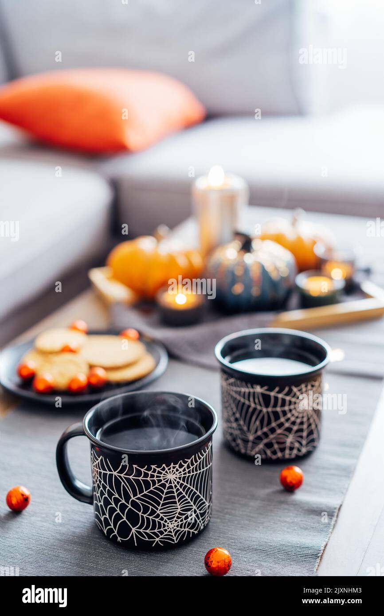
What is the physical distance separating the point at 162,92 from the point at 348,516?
6.04ft

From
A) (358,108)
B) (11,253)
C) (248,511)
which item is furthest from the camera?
(358,108)

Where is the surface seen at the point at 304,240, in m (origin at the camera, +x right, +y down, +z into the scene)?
(0.21, -0.12, 1.16)

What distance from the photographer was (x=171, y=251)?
3.70 feet

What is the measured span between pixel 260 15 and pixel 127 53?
1.75 ft

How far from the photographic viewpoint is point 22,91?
2.05 m

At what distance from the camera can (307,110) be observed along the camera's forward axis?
91.8 inches

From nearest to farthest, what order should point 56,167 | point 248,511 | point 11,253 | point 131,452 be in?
point 131,452 → point 248,511 → point 11,253 → point 56,167

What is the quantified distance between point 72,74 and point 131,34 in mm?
382

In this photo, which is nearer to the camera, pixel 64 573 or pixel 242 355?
pixel 64 573

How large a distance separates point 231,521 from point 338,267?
0.62m

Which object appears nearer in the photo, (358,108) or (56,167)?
(56,167)

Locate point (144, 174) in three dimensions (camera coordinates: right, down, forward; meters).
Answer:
(-0.14, -0.40, 1.88)

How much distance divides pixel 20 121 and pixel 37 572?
5.82 feet

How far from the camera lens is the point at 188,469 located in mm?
523

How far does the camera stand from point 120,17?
2359 millimetres

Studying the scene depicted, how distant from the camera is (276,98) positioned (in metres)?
2.32

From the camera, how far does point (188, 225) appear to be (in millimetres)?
1443

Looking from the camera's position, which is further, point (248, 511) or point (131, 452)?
point (248, 511)

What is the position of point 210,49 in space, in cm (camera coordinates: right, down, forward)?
(7, -96, 232)

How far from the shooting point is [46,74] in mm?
2207

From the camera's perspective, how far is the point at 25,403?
0.81 metres

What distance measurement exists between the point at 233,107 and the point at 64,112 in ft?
2.37
